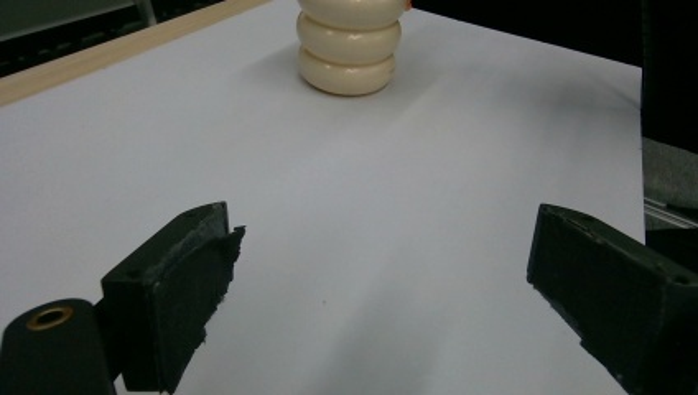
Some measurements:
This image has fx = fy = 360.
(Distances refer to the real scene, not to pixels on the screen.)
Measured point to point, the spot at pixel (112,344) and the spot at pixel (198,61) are 39.1 cm apart.
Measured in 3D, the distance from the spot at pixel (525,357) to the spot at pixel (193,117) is 31.2 cm.
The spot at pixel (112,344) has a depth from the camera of 6.3 cm.
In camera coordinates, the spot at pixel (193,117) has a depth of 32.0 cm.
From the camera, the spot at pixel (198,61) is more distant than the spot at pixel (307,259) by 16.3 cm.
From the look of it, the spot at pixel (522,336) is 20.3 cm from the camera.
